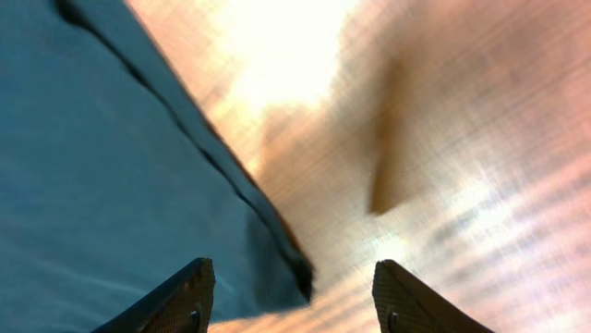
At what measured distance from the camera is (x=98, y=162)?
13.1 centimetres

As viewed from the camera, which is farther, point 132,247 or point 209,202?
point 132,247

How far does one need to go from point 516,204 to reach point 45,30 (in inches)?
7.11

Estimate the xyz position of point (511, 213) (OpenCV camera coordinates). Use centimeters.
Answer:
(7.4, 1.6, 10.1)

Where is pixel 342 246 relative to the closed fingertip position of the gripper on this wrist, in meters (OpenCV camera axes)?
(0.020, -0.002, 0.025)

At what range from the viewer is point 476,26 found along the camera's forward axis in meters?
0.083

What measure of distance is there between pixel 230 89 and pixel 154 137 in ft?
0.129

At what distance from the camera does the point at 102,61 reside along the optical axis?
11.2 centimetres

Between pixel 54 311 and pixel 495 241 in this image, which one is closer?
pixel 495 241

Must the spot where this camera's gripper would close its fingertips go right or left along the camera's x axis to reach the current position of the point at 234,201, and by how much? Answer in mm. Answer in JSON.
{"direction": "left", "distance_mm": 24}

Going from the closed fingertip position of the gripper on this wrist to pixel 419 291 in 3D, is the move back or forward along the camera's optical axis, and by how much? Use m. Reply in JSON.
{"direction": "back", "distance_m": 0.026}

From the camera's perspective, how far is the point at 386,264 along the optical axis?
8.7cm

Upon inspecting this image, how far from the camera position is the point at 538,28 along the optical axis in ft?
0.265

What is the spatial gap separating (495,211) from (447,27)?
6.3cm

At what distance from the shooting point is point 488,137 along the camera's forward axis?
93 millimetres

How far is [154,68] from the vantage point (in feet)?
0.357

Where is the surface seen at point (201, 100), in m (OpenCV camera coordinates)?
(-0.033, -0.024, 0.109)

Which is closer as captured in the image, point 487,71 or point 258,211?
point 487,71

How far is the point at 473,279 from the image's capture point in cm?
11.3

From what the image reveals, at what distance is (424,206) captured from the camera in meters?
0.106

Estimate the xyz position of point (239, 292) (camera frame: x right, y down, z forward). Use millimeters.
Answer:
(-25, 61, 142)

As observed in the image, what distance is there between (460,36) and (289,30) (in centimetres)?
5.0

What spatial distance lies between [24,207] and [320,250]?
0.153 m

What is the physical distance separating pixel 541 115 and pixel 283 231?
0.095 meters

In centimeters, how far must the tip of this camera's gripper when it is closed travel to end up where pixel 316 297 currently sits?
4.6

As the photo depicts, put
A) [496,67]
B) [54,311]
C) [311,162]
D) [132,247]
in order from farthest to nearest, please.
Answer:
[54,311]
[132,247]
[311,162]
[496,67]

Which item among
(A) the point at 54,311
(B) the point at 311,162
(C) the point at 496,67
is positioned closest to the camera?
(C) the point at 496,67
